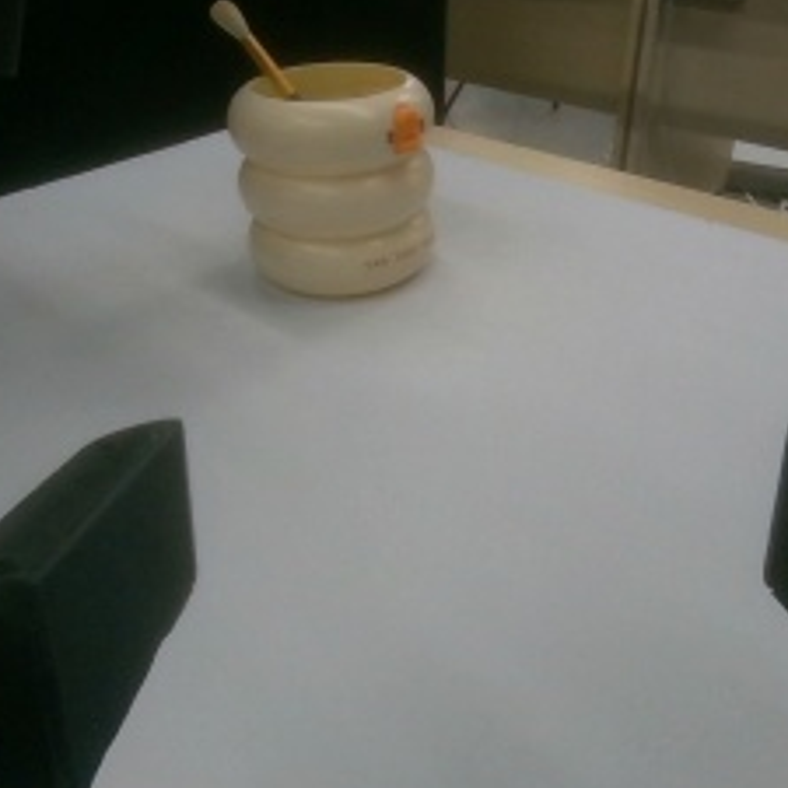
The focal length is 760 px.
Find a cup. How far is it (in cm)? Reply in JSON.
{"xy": [334, 169], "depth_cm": 35.7}
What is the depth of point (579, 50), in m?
1.674
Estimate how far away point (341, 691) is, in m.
0.218
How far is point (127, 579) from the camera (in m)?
0.080
